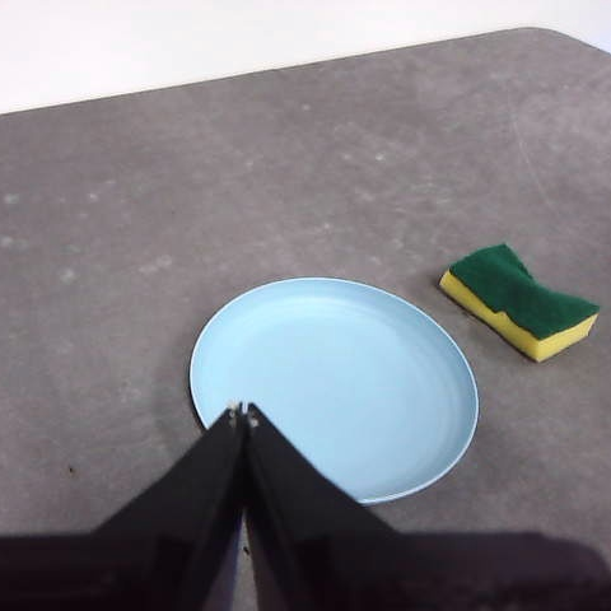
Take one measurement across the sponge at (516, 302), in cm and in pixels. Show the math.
Physical size: about 5.4 cm
Edges: (497, 331), (533, 278)
Size in pixels = sqrt((533 - 497)^2 + (331 - 278)^2) = 64 px
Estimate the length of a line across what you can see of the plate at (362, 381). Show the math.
Physical size: about 20.0 cm
Edges: (212, 317), (468, 443)
Size in pixels = sqrt((468 - 212)^2 + (443 - 317)^2) = 285 px
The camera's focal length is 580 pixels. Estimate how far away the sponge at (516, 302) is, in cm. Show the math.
Depth = focal length * physical size / size in pixels = 580 * 5.4 / 64 = 48.9 cm
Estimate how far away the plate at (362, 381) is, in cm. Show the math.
Depth = focal length * physical size / size in pixels = 580 * 20.0 / 285 = 40.7 cm
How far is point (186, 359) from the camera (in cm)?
44.9
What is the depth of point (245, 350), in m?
0.45
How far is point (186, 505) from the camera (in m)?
0.09
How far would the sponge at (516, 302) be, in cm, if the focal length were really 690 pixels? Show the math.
Depth = focal length * physical size / size in pixels = 690 * 5.4 / 64 = 58.2 cm
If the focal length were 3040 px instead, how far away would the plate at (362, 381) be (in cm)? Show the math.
Depth = focal length * physical size / size in pixels = 3040 * 20.0 / 285 = 213.3 cm
